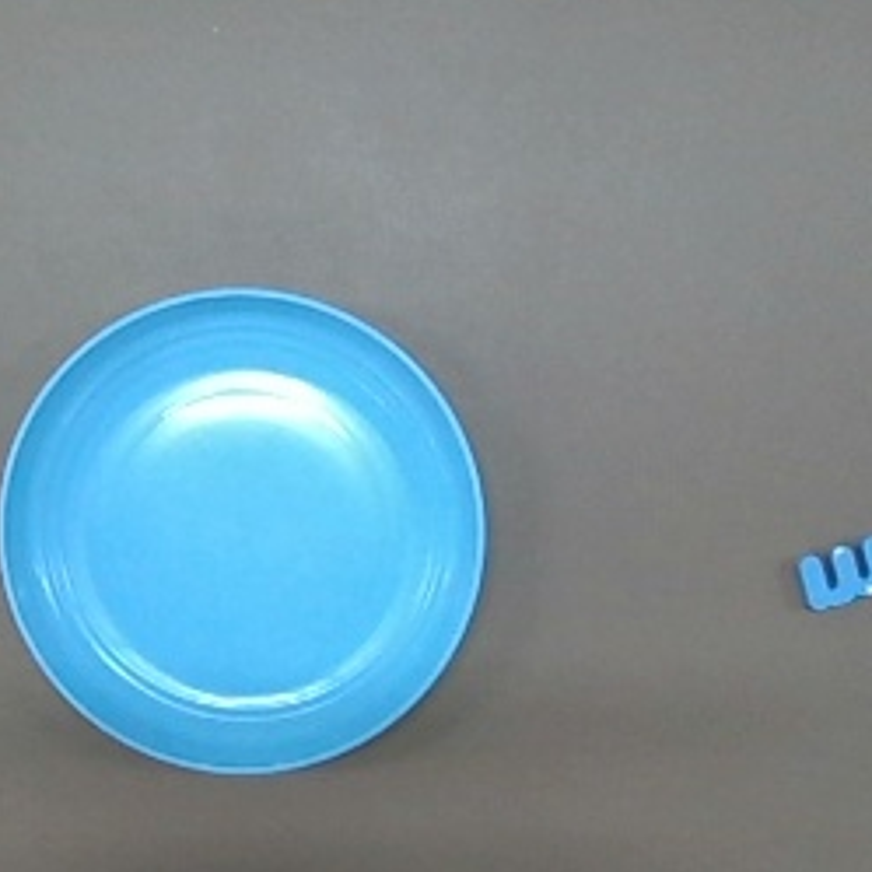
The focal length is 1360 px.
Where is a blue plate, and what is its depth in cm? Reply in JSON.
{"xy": [243, 537], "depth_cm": 56.6}
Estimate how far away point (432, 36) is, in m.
0.550
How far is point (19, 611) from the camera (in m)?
0.554
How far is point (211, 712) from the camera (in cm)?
57.2
